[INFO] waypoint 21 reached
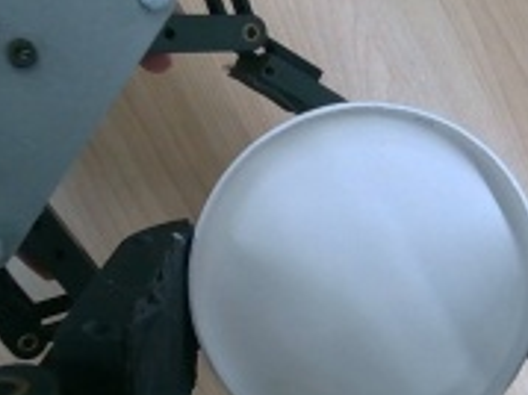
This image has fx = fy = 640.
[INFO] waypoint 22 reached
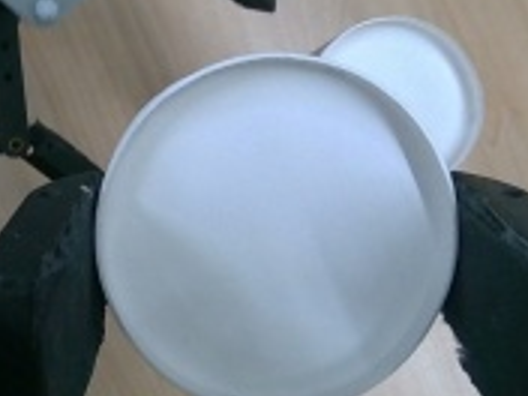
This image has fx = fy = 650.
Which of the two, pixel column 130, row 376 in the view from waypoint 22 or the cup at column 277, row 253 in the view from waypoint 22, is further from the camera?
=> pixel column 130, row 376 in the view from waypoint 22
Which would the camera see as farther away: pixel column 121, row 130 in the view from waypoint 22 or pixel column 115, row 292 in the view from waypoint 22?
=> pixel column 121, row 130 in the view from waypoint 22
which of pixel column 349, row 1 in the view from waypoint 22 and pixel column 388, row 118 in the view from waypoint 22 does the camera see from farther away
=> pixel column 349, row 1 in the view from waypoint 22
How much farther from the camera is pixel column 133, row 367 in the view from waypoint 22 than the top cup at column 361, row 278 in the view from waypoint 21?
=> 26.2cm
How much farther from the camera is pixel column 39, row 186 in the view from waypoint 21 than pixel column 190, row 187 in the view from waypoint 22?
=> 3.8cm
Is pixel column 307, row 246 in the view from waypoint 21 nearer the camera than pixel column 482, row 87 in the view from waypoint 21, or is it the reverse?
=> pixel column 307, row 246 in the view from waypoint 21
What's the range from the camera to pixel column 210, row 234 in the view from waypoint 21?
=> 9.4cm
